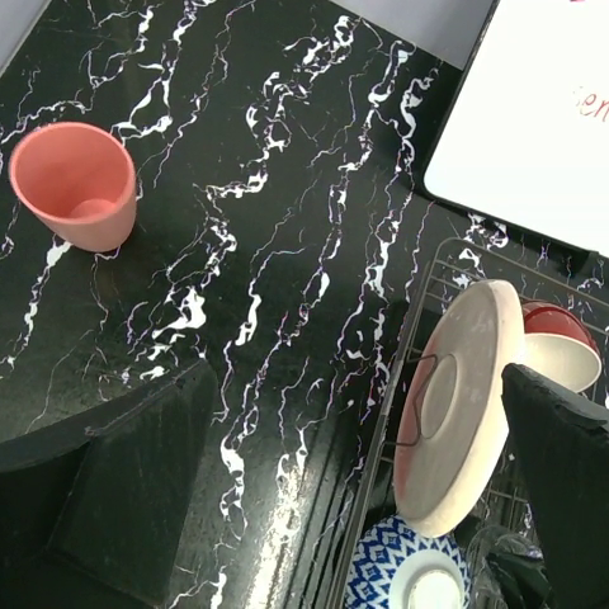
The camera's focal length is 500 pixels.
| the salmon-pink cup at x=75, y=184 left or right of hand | left |
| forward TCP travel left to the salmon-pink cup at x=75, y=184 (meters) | 0.26 |
